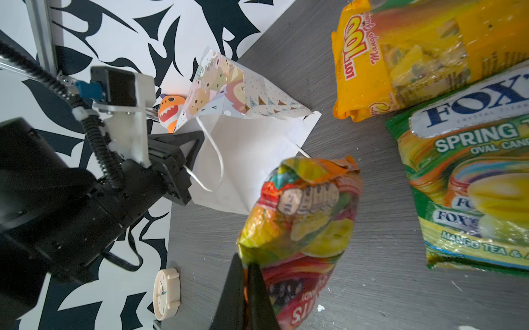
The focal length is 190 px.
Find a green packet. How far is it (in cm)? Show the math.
Location: (461, 136)
Endpoints: (457, 90), (457, 267)
Apparent size = 267 − 90 = 177 px
Physical size ≈ 14.2 cm
Distance from the camera = focal length × physical size ÷ apparent size = 190 × 14.2 ÷ 177 = 15.2 cm
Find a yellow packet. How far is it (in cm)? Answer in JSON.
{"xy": [412, 52], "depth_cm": 17.0}
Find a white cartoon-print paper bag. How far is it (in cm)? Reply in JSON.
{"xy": [232, 95], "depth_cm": 26.1}
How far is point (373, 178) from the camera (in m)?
0.23
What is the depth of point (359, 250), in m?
0.22
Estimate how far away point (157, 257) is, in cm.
70.0
